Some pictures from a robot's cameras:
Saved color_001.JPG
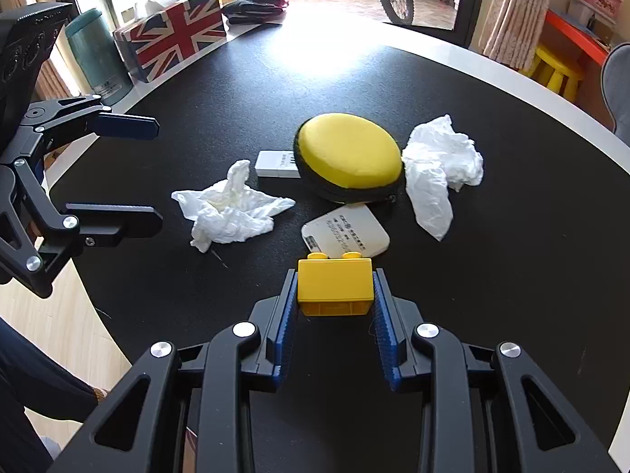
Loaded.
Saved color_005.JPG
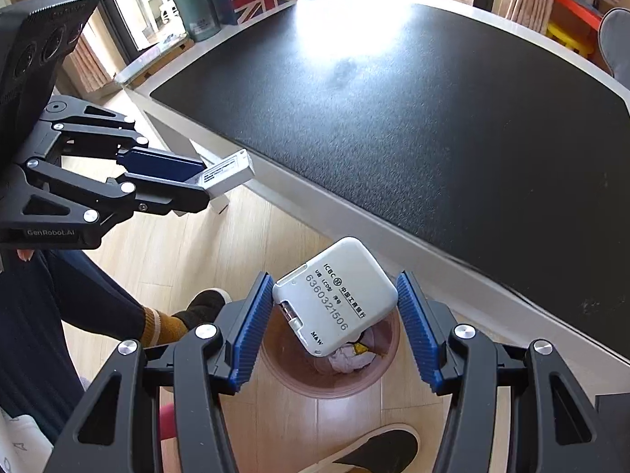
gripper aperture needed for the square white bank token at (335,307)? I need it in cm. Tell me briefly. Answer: It's about 4.7 cm across.
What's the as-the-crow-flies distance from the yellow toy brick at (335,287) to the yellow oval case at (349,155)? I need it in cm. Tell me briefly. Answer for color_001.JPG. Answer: Straight line: 9.0 cm.
